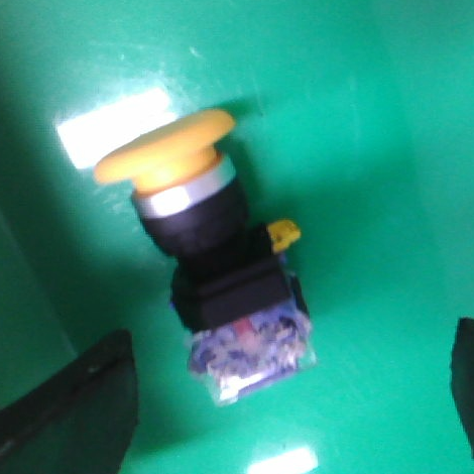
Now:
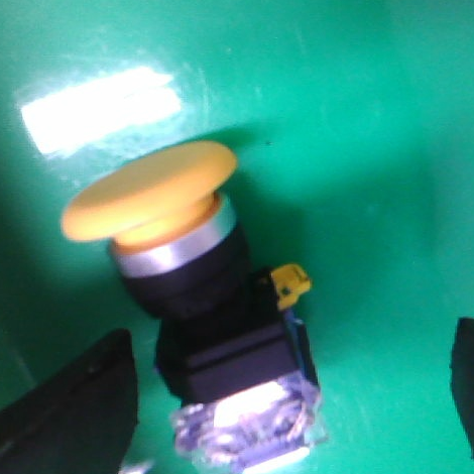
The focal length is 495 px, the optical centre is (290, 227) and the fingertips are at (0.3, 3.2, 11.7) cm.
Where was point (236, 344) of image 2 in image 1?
[237, 276]
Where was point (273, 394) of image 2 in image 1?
[270, 322]
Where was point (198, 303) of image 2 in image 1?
[205, 239]
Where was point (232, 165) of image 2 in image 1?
[232, 125]
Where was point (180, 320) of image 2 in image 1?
[190, 255]
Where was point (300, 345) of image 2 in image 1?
[292, 284]
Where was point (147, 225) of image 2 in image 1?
[163, 167]
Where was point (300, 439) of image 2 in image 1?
[294, 364]
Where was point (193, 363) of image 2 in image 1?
[202, 292]
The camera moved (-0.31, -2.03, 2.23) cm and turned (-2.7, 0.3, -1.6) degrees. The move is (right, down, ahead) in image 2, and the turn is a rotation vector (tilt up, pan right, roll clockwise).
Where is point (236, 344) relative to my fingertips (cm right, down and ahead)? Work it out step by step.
In image 1: (237, 276)
Lens distortion: small
Without the rotation = (237, 276) rotated by (2.7, -0.3, 1.6) degrees = (234, 251)
Parallax in y = 251 - 344 = -93 px
Pixels from centre = 251 - 227 = 24 px
Depth = (focal length * move down - pixels from centre * move ahead) / parallax = (495 * (-2.03) - 24 * 2.23) / (-93) = (-1004.85 - 53.52) / (-93) = -1058.37 / (-93) = 11.4 cm
Right of the camera = (x - centre x) * depth / focal length = (236 - 290) * 11.4 / 495 = -1.2 cm
Down from the camera = (y - centre y) * depth / focal length = (344 - 227) * 11.4 / 495 = 2.7 cm
Offset = (right, down, depth) - fingertips = (-1.2, 2.7, 11.4) - (0.3, 3.2, 11.7) = (-1.5, -0.5, -0.3) cm
Between the fingers? yes
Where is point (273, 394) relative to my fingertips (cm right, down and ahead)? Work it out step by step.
In image 1: (270, 322)
Lens distortion: small
Without the rotation = (270, 322) rotated by (2.7, -0.3, 1.6) degrees = (265, 297)
Parallax in y = 297 - 394 = -97 px
Pixels from centre = 297 - 227 = 70 px
Depth = (focal length * move down - pixels from centre * move ahead) / parallax = (495 * (-2.03) - 70 * 2.23) / (-97) = (-1004.85 - 156.1) / (-97) = -1160.95 / (-97) = 12.0 cm
Right of the camera = (x - centre x) * depth / focal length = (273 - 290) * 12.0 / 495 = -0.4 cm
Down from the camera = (y - centre y) * depth / focal length = (394 - 227) * 12.0 / 495 = 4.0 cm
Offset = (right, down, depth) - fingertips = (-0.4, 4.0, 12.0) - (0.3, 3.2, 11.7) = (-0.7, 0.8, 0.3) cm
Between the fingers? yes
